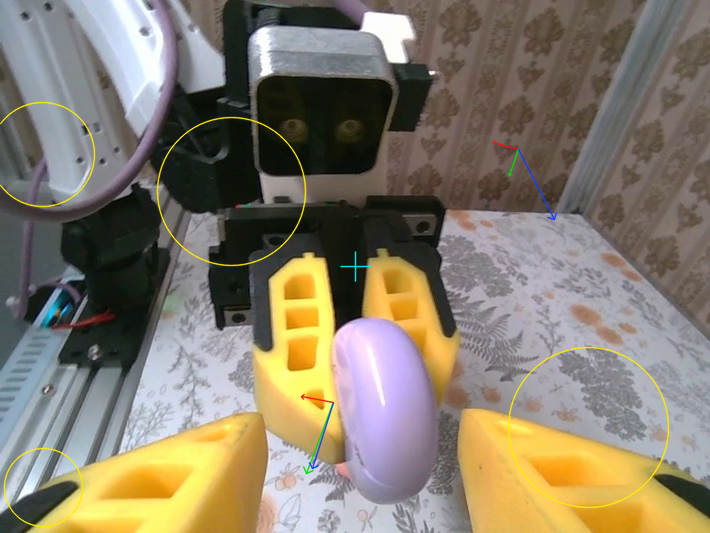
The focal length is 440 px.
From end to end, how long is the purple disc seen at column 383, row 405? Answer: 1.8 in.
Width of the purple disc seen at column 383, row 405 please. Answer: 1.0 in.
